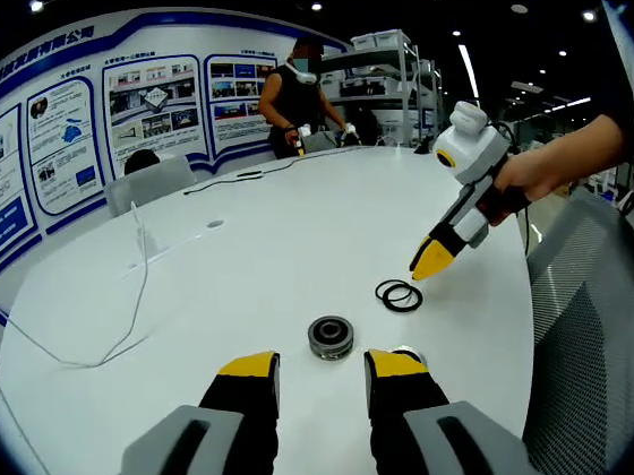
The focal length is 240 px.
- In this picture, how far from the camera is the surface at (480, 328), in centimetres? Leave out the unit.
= 19.8
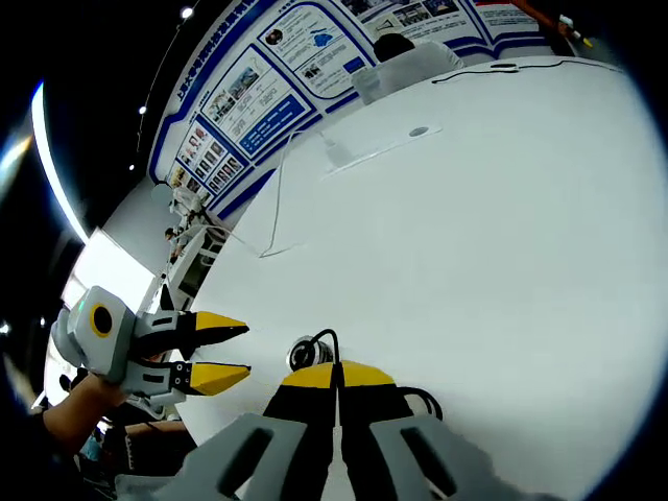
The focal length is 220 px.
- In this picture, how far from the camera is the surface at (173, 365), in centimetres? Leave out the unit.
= 12.5
